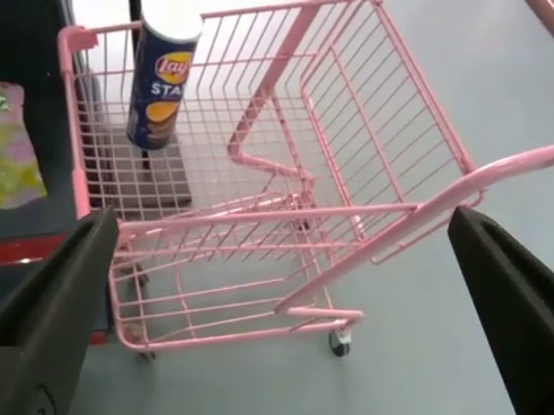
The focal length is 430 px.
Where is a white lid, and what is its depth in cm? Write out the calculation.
Location: (177, 30)
Endpoints: (143, 21), (202, 21)
Size in pixels = 202 - 143 = 59 px
Actual size ≈ 6.4 cm
Depth = focal length × actual size / size in pixels = 430 × 6.4 / 59 = 46.6 cm
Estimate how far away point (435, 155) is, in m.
1.59
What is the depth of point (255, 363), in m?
1.12
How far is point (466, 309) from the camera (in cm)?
132.0
